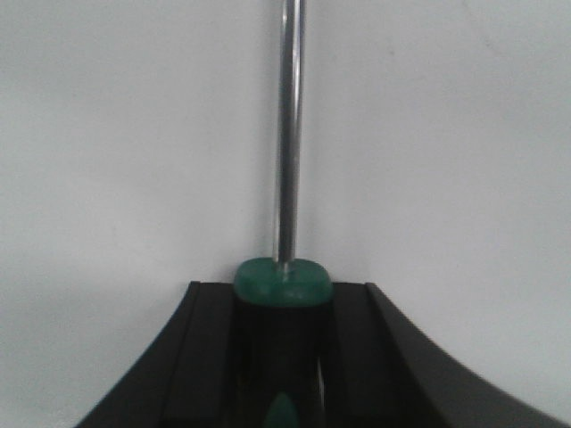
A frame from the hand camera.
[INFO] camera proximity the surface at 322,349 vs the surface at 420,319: The surface at 322,349
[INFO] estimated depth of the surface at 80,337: 11 centimeters
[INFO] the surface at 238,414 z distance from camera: 10 centimeters
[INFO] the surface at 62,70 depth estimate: 10 centimeters
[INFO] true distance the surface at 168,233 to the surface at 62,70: 4 centimeters
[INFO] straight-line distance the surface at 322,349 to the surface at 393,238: 3 centimeters
